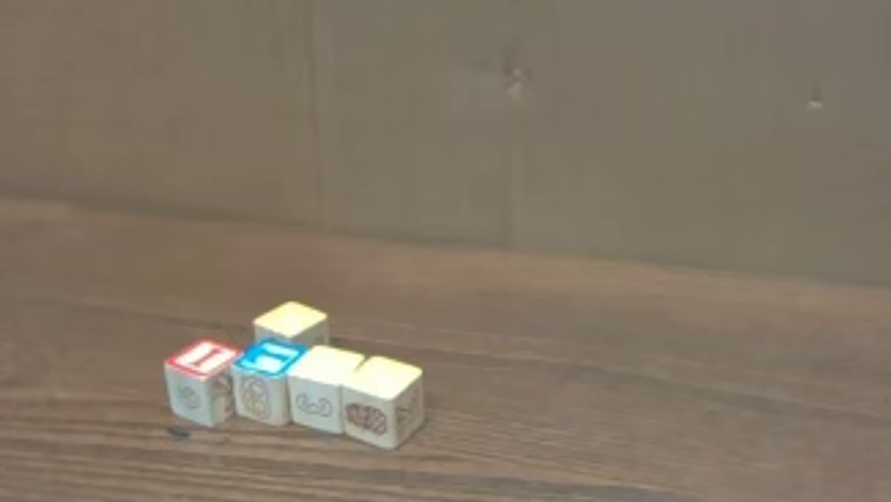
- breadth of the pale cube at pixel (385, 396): 3.7cm
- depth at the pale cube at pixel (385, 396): 41.9cm
